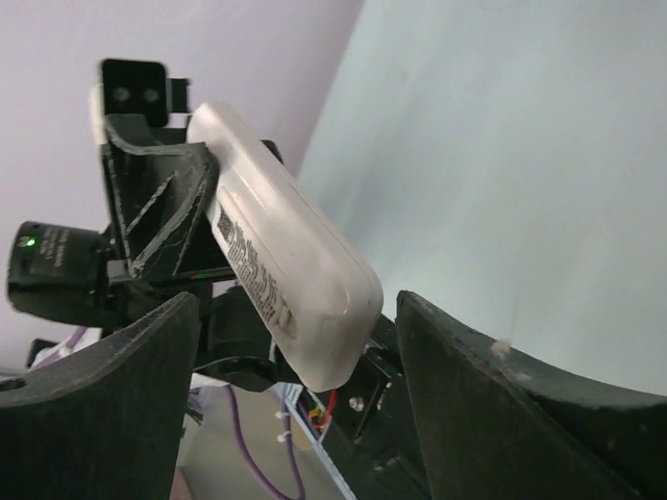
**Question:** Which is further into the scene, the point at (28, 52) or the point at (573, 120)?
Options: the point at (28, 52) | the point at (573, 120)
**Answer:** the point at (28, 52)

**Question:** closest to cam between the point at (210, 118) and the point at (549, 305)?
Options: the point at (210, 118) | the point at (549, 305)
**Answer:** the point at (210, 118)

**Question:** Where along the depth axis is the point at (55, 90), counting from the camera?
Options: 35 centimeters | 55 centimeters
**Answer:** 55 centimeters

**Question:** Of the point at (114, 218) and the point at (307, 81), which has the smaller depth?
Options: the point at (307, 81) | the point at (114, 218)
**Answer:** the point at (114, 218)

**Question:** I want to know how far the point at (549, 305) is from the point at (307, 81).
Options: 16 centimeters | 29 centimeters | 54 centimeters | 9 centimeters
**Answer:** 54 centimeters

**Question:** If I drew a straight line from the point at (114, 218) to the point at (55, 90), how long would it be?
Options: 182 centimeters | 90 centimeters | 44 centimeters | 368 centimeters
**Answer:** 44 centimeters

